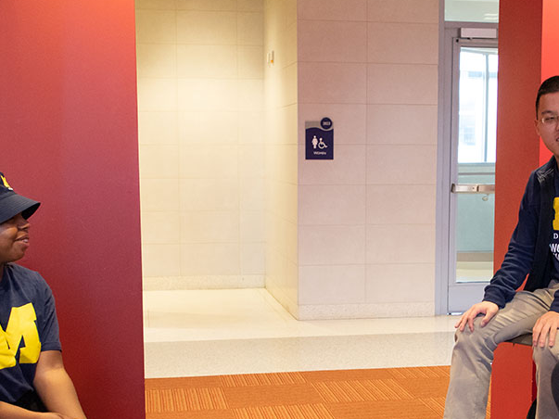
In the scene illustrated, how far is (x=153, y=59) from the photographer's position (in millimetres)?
9586

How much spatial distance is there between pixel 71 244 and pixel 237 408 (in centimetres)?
182

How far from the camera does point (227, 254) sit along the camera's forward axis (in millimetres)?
9878

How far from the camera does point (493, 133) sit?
8457 mm

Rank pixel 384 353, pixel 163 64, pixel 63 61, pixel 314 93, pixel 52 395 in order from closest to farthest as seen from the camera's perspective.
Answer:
1. pixel 52 395
2. pixel 63 61
3. pixel 384 353
4. pixel 314 93
5. pixel 163 64

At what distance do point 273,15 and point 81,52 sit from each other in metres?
5.41

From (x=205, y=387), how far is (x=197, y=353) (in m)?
1.09

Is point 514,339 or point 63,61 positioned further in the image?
point 63,61

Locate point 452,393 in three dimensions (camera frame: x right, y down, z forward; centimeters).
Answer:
(50, 53, 290)

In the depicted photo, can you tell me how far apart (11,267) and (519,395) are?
7.75 feet

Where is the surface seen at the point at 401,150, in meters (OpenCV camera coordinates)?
(0.96, -0.45, 8.04)

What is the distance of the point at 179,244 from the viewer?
32.1ft

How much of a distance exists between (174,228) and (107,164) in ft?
19.7

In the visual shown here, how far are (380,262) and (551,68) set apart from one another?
424cm

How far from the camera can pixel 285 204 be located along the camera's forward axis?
8579mm

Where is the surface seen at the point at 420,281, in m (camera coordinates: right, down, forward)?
(1.14, 0.58, 8.19)

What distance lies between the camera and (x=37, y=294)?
283 centimetres

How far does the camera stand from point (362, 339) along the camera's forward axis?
720 cm

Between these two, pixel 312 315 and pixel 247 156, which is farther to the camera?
pixel 247 156

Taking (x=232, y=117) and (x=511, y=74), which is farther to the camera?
(x=232, y=117)

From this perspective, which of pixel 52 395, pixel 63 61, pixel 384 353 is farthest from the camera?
pixel 384 353

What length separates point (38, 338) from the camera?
2.78 m

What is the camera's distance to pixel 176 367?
6.39 metres
